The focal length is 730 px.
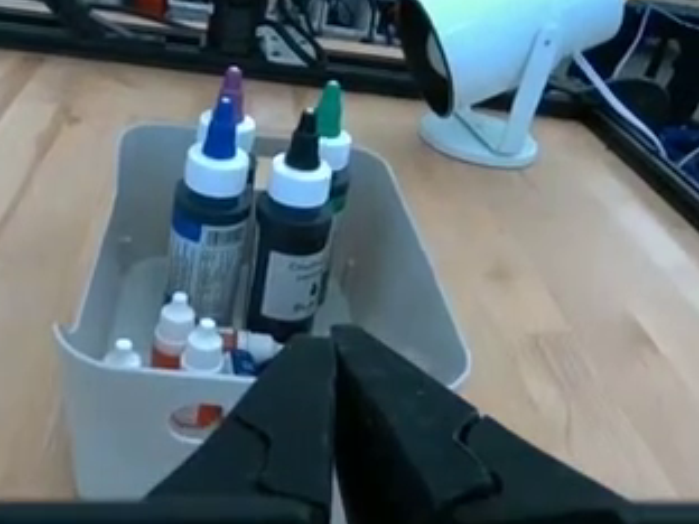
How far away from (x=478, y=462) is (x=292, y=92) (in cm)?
64.8

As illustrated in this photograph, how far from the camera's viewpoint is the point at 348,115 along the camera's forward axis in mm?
668

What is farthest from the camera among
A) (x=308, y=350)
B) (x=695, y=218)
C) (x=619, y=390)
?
(x=695, y=218)

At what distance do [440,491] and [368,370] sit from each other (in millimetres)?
27

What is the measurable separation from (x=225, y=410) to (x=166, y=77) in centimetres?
50.2

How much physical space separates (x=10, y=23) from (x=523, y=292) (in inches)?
21.07

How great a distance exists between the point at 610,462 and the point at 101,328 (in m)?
0.24

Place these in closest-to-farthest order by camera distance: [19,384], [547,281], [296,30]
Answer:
[19,384] < [547,281] < [296,30]

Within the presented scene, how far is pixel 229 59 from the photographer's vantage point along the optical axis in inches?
27.06

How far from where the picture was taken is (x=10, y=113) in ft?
1.75

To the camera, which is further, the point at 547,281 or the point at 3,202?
the point at 547,281

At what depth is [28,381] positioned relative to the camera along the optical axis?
1.016 feet

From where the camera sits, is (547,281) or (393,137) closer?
(547,281)

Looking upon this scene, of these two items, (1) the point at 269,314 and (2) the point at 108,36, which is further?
(2) the point at 108,36

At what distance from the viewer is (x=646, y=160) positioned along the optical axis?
0.67 metres

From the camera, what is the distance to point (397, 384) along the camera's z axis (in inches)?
3.37

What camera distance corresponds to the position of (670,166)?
2.133 ft

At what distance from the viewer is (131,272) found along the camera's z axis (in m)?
0.39

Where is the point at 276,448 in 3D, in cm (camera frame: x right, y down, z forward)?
(-0.7, 1.7, 6.8)

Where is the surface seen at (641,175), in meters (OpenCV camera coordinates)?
(0.252, -0.076, 0.666)

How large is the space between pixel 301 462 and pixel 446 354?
8.09 inches

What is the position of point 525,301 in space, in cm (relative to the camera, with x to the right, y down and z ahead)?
(10.3, 2.3, 45.4)

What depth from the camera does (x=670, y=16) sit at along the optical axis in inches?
100.76
